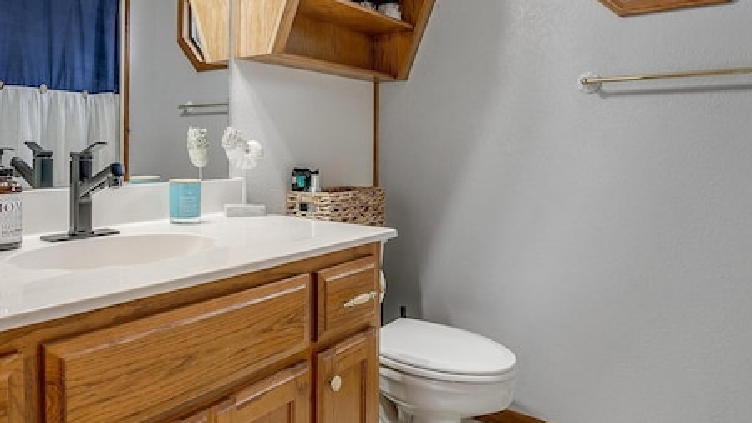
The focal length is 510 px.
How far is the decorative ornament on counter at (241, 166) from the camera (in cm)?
168.3
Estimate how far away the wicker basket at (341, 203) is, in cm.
187.7
